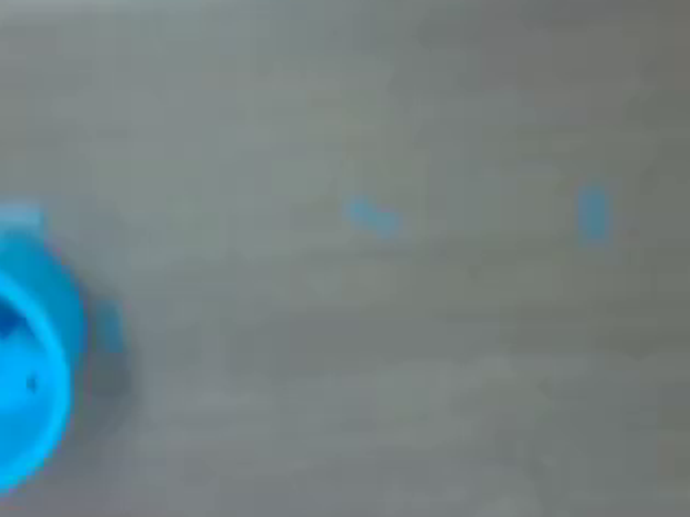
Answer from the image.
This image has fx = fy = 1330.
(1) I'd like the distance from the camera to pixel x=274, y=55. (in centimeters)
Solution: 55.5
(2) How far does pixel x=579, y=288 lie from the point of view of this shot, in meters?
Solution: 0.588
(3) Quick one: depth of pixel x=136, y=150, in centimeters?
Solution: 56.9
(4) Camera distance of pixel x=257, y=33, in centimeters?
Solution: 55.3
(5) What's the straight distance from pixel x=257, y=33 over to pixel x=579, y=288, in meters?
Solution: 0.176
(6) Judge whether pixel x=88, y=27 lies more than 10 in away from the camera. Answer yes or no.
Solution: Yes.
